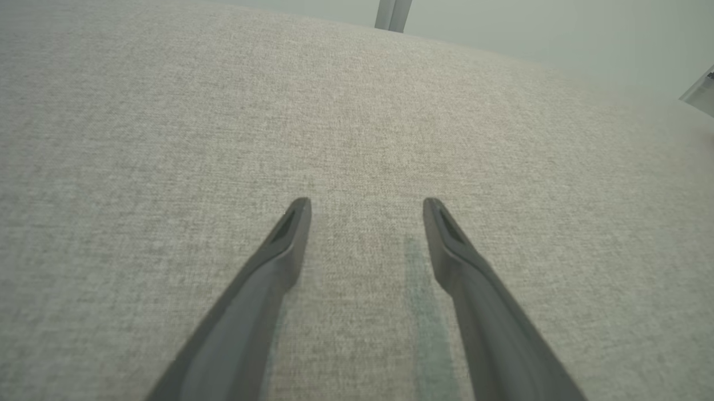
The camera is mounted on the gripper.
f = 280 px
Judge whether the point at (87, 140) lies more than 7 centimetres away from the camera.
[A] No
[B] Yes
[B] Yes

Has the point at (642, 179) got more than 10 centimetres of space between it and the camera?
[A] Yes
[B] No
[A] Yes

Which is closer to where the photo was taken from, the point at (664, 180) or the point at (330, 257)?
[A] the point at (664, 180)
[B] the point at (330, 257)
[B] the point at (330, 257)

